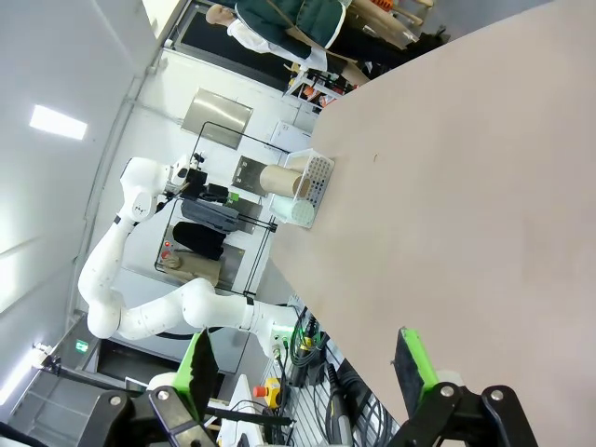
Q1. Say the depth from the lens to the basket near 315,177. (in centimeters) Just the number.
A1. 85.3

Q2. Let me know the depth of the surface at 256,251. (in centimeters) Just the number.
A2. 451.0

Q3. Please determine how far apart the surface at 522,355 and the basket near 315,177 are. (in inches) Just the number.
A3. 26.6

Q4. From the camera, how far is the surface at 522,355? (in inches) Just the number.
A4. 9.9

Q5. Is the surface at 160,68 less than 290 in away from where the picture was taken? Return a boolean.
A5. True

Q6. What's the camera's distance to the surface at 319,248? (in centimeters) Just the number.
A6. 80.0

